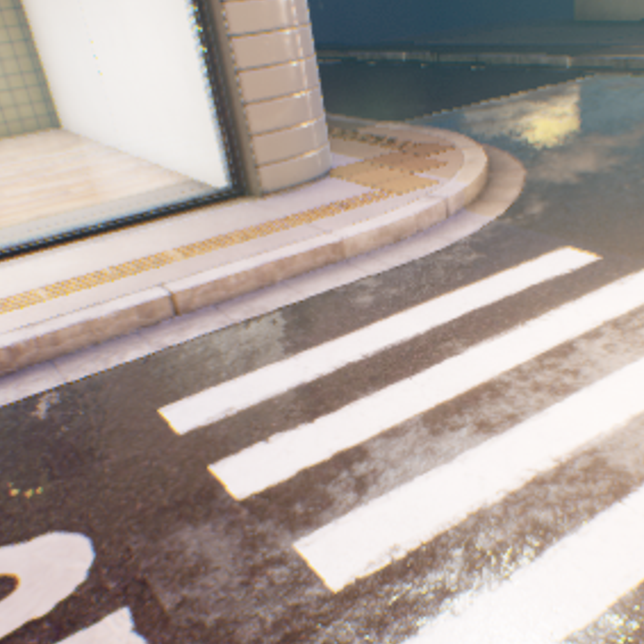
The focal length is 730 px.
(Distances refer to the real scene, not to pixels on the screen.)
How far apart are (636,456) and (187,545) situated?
1.93 metres

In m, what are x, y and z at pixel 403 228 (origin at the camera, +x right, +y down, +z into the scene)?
(0.70, -0.76, 5.97)

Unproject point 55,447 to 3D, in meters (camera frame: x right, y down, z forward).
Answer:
(-1.33, 0.65, 3.94)

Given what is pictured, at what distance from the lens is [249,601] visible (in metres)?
2.67

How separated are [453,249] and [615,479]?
308 centimetres

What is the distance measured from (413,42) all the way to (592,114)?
1293cm

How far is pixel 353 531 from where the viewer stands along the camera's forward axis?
2905 mm

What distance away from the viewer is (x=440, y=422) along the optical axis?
11.5 ft

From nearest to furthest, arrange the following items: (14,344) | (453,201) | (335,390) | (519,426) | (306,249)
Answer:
(519,426) → (335,390) → (14,344) → (306,249) → (453,201)

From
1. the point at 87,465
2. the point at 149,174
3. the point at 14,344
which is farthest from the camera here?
the point at 149,174

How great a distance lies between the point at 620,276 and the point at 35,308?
157 inches

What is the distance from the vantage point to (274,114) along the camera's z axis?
6.90 metres

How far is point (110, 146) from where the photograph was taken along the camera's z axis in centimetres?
1113

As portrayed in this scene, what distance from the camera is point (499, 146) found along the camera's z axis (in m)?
8.71

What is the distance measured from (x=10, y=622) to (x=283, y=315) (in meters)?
2.65

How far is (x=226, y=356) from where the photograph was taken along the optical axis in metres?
4.59

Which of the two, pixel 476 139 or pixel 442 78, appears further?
pixel 442 78

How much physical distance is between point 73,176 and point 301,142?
3661mm

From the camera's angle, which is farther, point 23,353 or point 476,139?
point 476,139

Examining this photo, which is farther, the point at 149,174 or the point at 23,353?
the point at 149,174

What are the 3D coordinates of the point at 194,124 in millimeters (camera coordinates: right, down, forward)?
(-1238, -2004, 7769)

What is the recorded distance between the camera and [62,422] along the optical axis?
418cm

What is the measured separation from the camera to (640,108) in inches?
380
